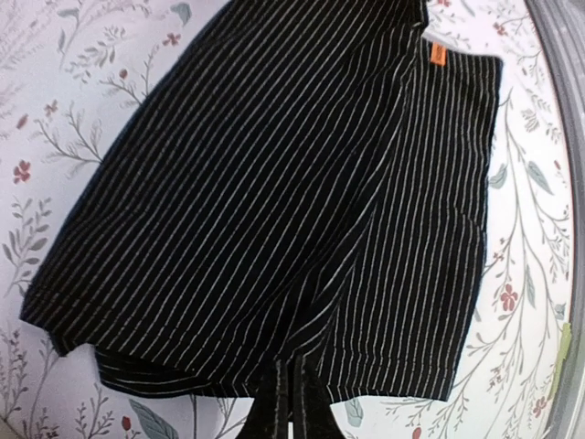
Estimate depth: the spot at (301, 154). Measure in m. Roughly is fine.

Roughly 0.16 meters.

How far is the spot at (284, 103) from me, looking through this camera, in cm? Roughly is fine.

About 17 centimeters.

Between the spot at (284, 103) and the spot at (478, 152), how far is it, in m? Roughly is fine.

Just about 0.12 meters.

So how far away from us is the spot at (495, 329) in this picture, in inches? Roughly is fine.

I'd say 6 inches.

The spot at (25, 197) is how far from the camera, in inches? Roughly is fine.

That's 6 inches.

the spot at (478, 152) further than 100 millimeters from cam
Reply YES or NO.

YES

